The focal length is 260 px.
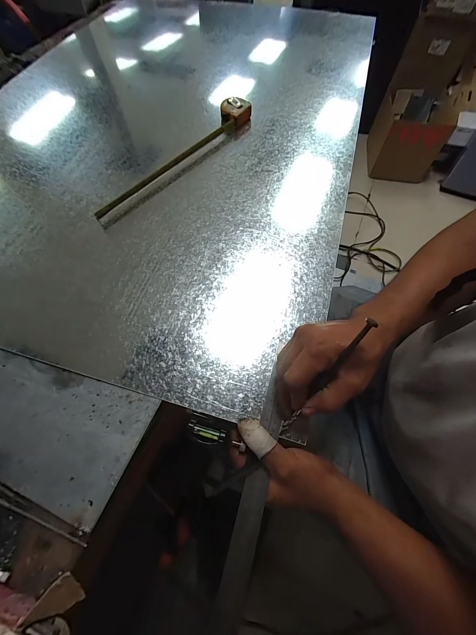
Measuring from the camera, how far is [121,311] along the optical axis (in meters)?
0.358

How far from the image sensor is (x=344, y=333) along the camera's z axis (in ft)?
0.824

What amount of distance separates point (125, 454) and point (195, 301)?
20.3 cm

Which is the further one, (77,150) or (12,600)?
(77,150)

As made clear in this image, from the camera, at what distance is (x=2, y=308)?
0.354m

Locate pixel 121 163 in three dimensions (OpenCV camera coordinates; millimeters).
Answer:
(-224, -295, 492)

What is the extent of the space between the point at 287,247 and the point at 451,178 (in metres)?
1.627

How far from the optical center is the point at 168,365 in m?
0.325

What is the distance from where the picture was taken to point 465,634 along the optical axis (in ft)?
0.734

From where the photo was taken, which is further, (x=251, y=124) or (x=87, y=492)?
(x=251, y=124)

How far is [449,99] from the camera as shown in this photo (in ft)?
4.549

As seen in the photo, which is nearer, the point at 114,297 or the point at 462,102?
the point at 114,297

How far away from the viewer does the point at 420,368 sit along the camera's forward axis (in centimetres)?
31.4

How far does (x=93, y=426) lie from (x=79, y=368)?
0.075 meters

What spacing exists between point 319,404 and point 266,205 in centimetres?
33.8

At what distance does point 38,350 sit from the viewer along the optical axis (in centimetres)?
33.3

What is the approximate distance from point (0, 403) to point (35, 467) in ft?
0.304

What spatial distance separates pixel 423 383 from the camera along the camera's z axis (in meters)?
0.304

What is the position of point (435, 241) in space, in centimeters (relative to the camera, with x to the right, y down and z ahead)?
(25.4, -9.8, 32.8)

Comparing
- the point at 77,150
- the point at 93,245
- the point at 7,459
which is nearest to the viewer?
the point at 7,459

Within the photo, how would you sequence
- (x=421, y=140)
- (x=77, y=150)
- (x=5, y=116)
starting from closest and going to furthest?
1. (x=77, y=150)
2. (x=5, y=116)
3. (x=421, y=140)

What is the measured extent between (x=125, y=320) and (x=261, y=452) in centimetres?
24.0

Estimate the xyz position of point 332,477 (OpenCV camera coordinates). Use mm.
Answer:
(100, 170, 272)
